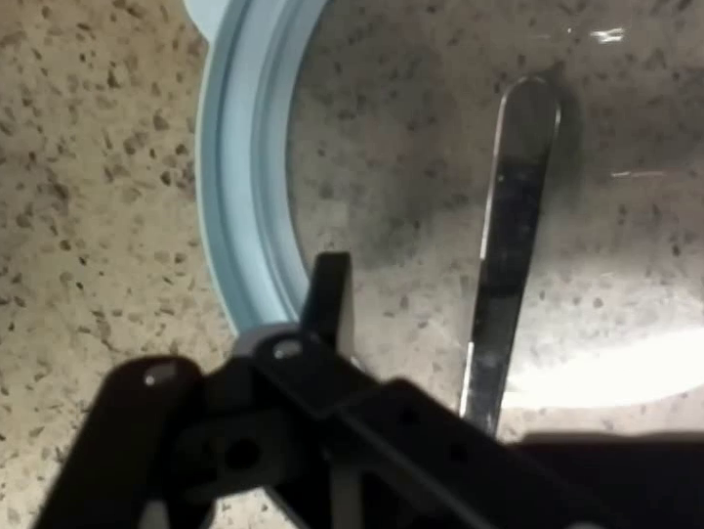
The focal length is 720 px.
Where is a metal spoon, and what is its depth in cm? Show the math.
Location: (512, 230)
Edge pixels: (481, 246), (533, 254)
Size in the image = sqrt((533 - 481)^2 + (254 - 246)^2) = 53 px
Real size ≈ 1.3 cm
Distance from the camera = focal length * real size / size in the image = 720 * 1.3 / 53 = 17.7 cm
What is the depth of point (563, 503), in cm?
7.5
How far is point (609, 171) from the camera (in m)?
0.171
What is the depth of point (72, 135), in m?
0.178
